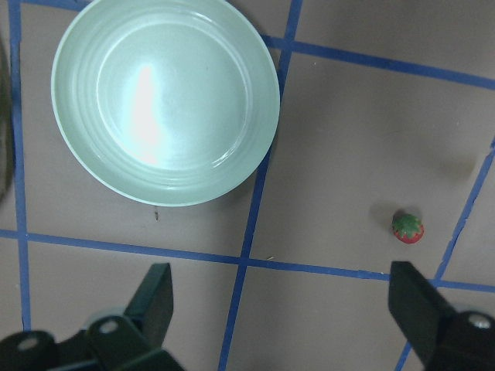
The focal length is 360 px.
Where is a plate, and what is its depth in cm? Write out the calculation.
Location: (165, 97)
Edge pixels: (52, 103), (279, 103)
Span in pixels = 279 - 52 = 227 px
Physical span: about 19.4 cm
Distance from the camera = focal length * physical span / span in pixels = 360 * 19.4 / 227 = 30.8 cm
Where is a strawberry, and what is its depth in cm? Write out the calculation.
Location: (407, 229)
Edge pixels: (407, 214), (407, 243)
Span in pixels = 243 - 214 = 29 px
Physical span: about 3.1 cm
Distance from the camera = focal length * physical span / span in pixels = 360 * 3.1 / 29 = 38.5 cm
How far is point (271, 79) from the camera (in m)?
0.32
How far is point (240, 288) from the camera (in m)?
0.42
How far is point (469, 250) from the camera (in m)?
0.43
